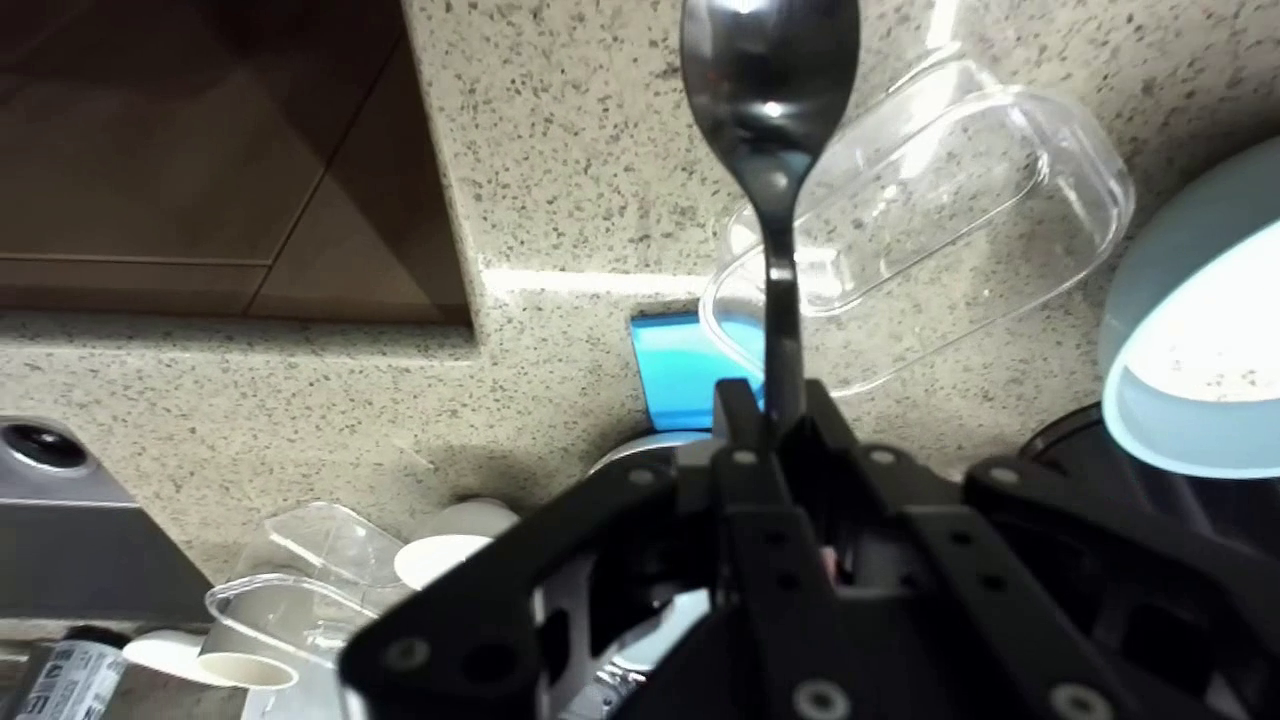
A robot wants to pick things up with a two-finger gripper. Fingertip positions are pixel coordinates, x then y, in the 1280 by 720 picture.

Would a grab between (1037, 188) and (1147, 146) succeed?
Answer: Yes

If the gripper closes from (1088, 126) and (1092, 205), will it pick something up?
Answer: No

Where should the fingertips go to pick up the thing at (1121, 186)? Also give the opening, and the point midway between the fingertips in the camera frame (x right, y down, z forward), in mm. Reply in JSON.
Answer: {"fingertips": [[1044, 180], [1136, 137]], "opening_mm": 39, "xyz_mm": [206, -94, 340]}

